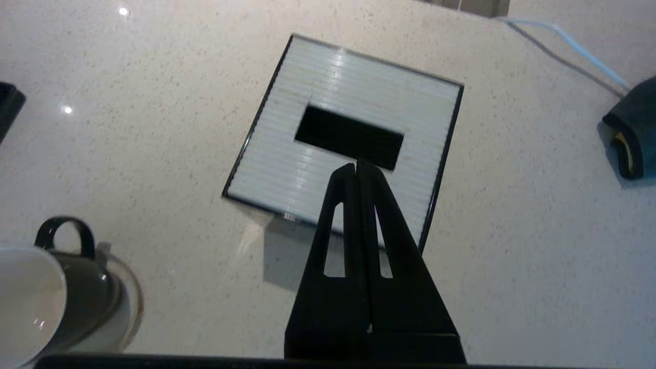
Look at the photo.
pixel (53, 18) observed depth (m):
0.415
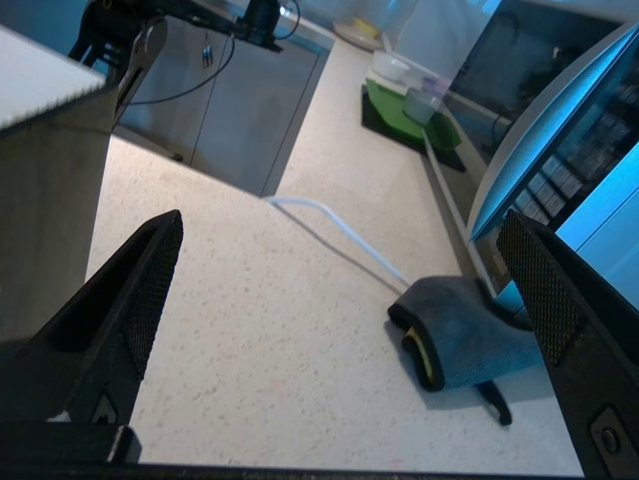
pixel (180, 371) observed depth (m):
0.256
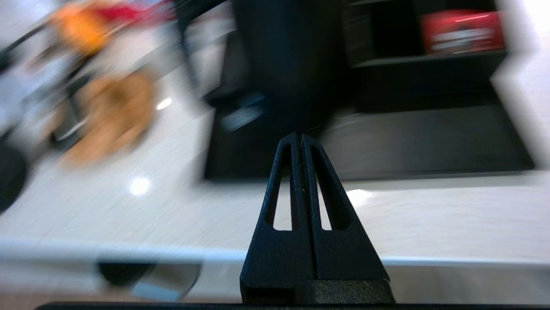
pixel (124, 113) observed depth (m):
0.374
